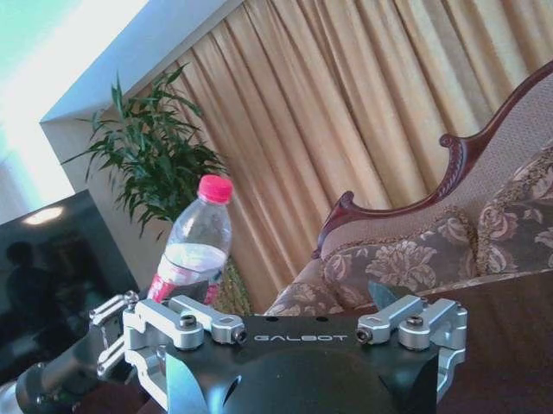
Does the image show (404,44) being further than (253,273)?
No

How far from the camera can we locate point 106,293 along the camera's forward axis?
88.38 inches

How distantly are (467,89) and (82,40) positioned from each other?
2.29 meters

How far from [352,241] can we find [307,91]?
1.16 metres

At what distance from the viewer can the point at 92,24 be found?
77.07 inches

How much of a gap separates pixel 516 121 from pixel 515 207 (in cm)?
41.3

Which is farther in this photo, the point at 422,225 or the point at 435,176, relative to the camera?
the point at 435,176

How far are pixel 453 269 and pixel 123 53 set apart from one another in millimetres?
2317

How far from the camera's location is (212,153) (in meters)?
2.27

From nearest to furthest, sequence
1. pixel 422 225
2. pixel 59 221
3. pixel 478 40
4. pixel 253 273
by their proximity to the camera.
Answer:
pixel 422 225, pixel 478 40, pixel 59 221, pixel 253 273

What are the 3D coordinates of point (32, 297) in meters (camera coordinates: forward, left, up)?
(2.066, 1.480, -0.554)

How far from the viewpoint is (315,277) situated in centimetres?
175.8

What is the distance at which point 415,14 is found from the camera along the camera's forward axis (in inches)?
75.80

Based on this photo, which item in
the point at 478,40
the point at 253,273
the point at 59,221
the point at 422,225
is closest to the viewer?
the point at 422,225

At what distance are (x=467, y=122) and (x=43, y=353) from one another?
110.34 inches

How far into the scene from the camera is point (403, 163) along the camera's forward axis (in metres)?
2.19

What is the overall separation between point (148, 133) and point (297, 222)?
4.156ft

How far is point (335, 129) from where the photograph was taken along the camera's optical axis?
7.661 feet

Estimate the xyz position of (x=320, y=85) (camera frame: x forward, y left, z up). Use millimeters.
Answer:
(2290, -325, 835)

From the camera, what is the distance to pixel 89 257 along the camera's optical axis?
2.30 metres

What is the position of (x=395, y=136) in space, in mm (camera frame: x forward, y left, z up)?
(2163, -790, 463)

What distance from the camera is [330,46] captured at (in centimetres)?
219.5

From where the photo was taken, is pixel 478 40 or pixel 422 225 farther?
pixel 478 40
